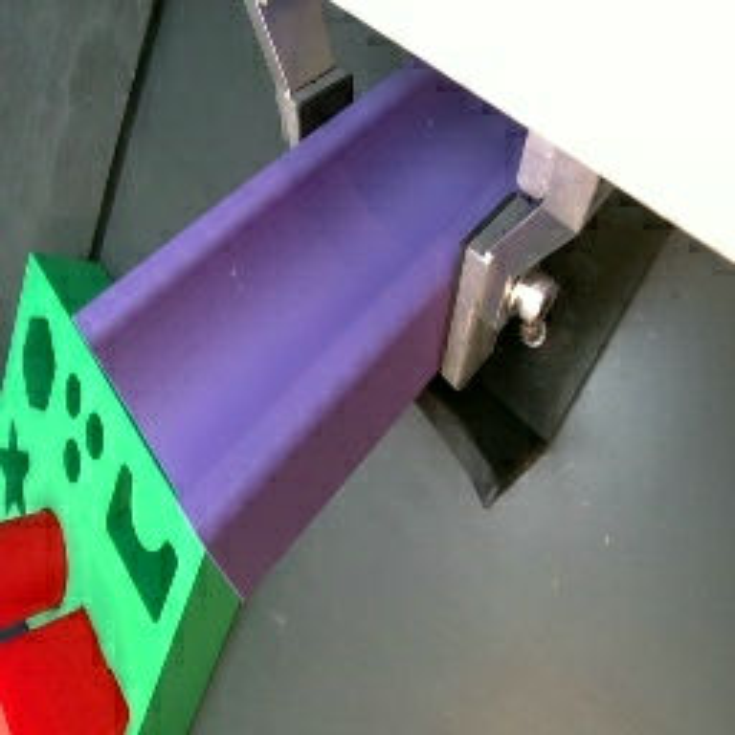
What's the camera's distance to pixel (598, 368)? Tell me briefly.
From the lens, pixel (598, 368) is about 17.0 cm away.
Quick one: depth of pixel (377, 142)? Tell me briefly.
The distance between the lens and pixel (377, 142) is 15.1 cm.
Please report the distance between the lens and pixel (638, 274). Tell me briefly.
Pixel (638, 274) is at a depth of 15.7 cm.
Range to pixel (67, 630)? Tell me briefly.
The camera sees pixel (67, 630) at a depth of 26.9 cm.
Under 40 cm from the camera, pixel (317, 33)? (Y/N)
Y
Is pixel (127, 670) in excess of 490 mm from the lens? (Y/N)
N
